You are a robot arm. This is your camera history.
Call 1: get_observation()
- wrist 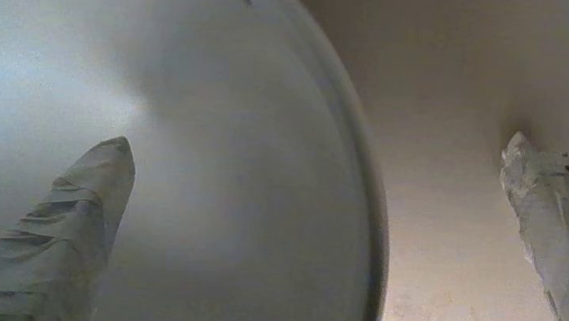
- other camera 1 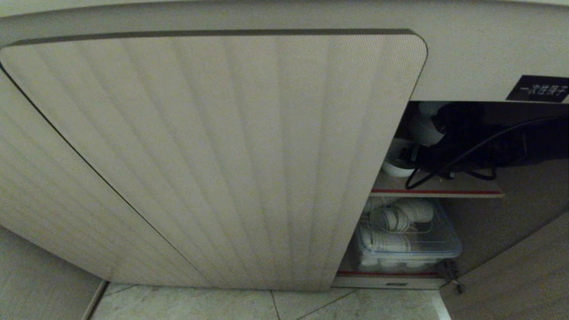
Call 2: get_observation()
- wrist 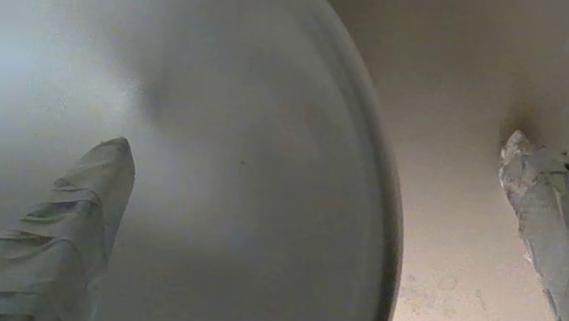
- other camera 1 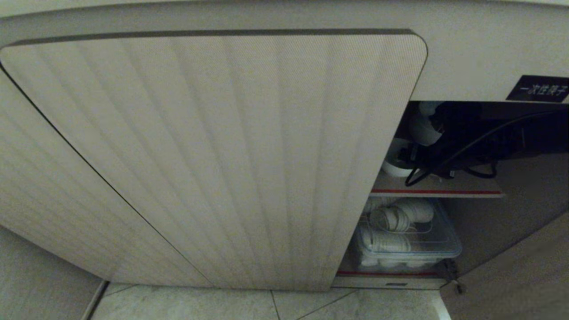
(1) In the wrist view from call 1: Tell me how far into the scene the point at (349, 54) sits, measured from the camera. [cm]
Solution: roughly 14.0 cm
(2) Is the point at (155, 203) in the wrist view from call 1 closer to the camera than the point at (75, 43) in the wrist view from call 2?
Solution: no
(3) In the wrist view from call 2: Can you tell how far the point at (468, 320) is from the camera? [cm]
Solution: roughly 13.4 cm
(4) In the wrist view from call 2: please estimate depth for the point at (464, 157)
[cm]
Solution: roughly 13.1 cm
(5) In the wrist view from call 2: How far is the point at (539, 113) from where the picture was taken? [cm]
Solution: roughly 12.5 cm
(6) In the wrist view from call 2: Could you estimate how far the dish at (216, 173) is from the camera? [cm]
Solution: roughly 13.2 cm
